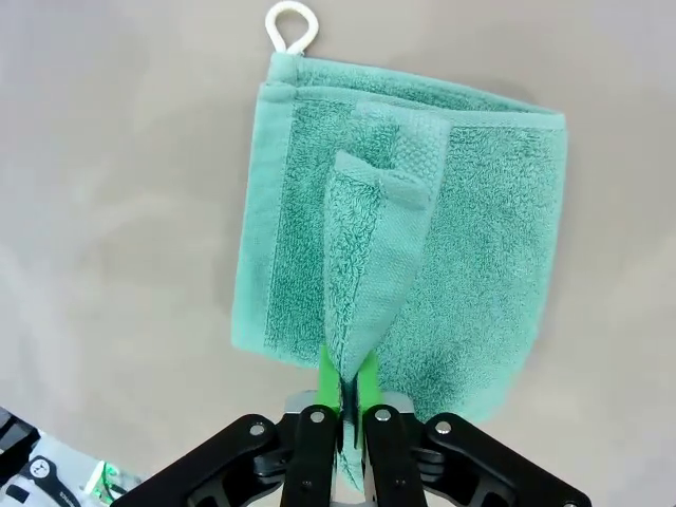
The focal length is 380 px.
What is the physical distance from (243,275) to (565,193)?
0.19 m

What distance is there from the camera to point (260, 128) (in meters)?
0.18

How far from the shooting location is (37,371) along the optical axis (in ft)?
0.98

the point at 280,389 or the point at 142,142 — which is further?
the point at 280,389

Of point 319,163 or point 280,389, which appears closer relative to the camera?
point 319,163

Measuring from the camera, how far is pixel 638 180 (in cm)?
18.7

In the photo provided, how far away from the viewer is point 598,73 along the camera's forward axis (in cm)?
16.8

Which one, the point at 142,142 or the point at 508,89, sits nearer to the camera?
the point at 508,89

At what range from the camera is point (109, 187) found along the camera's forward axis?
21.9cm

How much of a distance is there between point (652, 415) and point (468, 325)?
0.877 feet

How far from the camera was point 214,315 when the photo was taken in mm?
247

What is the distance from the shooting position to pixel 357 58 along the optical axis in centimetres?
18.2

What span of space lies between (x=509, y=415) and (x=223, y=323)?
0.736ft

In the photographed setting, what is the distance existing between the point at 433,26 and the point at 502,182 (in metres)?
0.09

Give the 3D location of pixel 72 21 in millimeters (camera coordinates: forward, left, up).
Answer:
(177, 182, 163)

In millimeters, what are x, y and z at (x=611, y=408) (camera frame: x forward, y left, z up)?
(255, -234, -128)

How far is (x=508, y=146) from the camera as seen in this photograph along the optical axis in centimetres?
16.7

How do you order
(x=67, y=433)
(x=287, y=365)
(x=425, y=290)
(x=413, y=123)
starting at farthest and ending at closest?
(x=67, y=433) > (x=287, y=365) > (x=425, y=290) > (x=413, y=123)

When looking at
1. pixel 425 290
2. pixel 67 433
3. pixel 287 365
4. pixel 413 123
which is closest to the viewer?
pixel 413 123

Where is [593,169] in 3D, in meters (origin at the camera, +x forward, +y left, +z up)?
(0.189, -0.151, 0.054)

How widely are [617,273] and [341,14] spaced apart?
23.5 cm

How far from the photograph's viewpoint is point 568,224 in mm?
203

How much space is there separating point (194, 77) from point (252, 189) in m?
0.08
